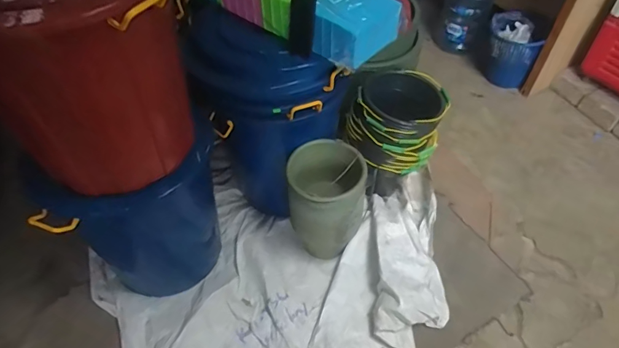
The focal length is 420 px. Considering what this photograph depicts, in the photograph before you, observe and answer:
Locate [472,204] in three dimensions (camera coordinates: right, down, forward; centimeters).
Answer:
(65.5, 12.2, 165.7)

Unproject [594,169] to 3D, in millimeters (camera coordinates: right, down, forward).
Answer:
(1212, -19, 1739)

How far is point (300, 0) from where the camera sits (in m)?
1.142

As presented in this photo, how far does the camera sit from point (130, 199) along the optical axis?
1.059m

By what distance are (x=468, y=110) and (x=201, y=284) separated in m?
1.425

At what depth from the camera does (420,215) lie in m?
1.636

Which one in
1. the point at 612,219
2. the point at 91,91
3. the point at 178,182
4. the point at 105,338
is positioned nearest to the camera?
the point at 91,91

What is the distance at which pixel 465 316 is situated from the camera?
135.5 cm

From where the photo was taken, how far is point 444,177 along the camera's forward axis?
171.9 cm

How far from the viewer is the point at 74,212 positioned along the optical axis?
103.7 centimetres

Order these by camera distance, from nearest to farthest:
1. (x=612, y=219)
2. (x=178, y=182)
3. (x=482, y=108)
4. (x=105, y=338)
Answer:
1. (x=178, y=182)
2. (x=105, y=338)
3. (x=612, y=219)
4. (x=482, y=108)

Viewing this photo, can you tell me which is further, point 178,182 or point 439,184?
point 439,184

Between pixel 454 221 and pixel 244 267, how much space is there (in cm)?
81.8

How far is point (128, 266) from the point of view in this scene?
1.387 meters

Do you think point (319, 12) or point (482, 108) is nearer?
point (319, 12)

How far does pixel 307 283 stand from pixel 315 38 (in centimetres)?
78.9

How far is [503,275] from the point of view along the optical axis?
1.459 metres

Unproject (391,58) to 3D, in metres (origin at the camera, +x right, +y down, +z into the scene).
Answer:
(0.304, -0.422, 1.564)

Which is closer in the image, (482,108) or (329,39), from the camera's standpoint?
(329,39)

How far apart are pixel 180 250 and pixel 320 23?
838 millimetres

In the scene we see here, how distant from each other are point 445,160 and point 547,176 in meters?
0.419

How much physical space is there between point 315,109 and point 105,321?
92.5 cm

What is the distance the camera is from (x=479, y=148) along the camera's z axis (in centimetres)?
182.1
